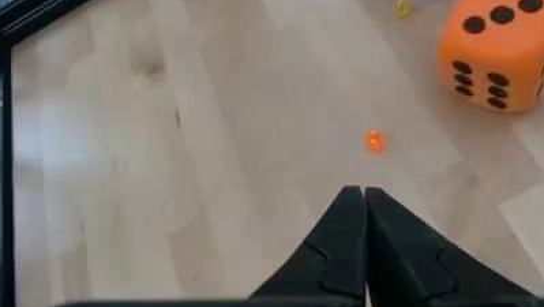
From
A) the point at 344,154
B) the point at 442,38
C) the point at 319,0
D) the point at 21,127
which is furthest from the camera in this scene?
the point at 21,127

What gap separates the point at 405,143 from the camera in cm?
38.5

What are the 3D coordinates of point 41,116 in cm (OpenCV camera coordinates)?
(-29.6, -4.9, 61.0)

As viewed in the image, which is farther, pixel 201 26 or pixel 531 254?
pixel 201 26

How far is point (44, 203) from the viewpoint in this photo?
544mm

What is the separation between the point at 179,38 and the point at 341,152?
276mm

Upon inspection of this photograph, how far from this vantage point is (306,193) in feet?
1.342

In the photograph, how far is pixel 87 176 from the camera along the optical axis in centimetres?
53.2

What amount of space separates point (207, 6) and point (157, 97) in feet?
0.440

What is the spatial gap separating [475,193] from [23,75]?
2.038ft

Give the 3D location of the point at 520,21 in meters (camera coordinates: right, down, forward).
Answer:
(0.181, -0.096, 0.298)

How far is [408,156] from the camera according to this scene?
38.0cm

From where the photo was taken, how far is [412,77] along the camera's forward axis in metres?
0.407

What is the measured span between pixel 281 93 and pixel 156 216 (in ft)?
0.588

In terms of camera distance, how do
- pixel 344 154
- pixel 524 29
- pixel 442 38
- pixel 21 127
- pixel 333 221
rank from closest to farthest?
pixel 333 221 < pixel 524 29 < pixel 442 38 < pixel 344 154 < pixel 21 127

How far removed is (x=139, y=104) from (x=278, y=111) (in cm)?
18.5

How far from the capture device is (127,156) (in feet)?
1.705

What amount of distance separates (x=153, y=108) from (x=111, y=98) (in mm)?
71

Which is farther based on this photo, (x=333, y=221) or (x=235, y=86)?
(x=235, y=86)

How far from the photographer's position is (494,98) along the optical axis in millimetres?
339

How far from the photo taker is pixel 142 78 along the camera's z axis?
560mm

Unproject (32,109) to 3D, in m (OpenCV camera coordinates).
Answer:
(-0.315, -0.059, 0.624)

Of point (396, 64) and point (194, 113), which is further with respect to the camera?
point (194, 113)
